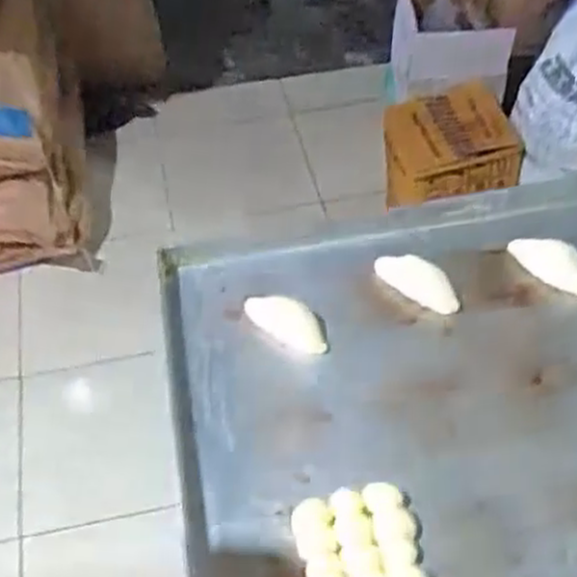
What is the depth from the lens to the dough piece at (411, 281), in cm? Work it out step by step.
Edges: (375, 259), (460, 308)
Physical size parallel to the image plane ≈ 9.3 cm
Apparent size = √((460 − 375)² + (308 − 259)²) = 98 px
Focal length ≈ 760 px
Distance = focal length × physical size ÷ apparent size = 760 × 9.3 ÷ 98 = 72.1 cm
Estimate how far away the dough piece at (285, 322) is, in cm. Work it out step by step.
Edges: (244, 301), (327, 344)
Physical size parallel to the image plane ≈ 8.7 cm
Apparent size = √((327 − 244)² + (344 − 301)²) = 93 px
Distance = focal length × physical size ÷ apparent size = 760 × 8.7 ÷ 93 = 71.1 cm
